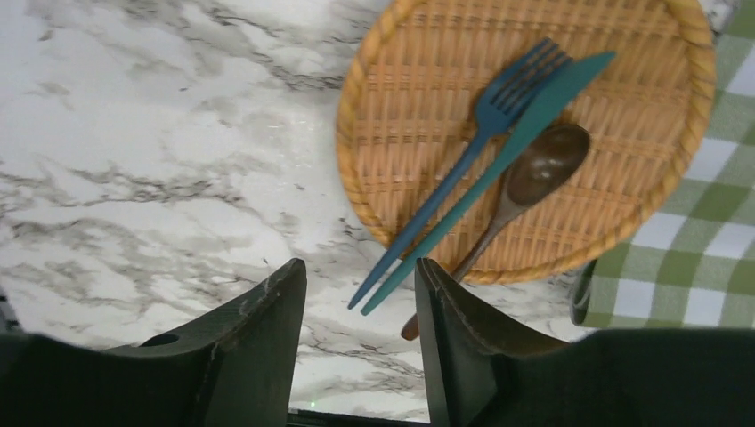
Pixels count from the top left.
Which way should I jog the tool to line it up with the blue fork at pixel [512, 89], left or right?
right
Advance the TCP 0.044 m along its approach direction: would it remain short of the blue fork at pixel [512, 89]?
yes
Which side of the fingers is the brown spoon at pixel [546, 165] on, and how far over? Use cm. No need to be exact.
right 9
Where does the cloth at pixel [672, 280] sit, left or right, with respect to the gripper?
right
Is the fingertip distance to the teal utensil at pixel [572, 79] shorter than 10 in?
yes
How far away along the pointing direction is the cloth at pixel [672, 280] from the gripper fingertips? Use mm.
47
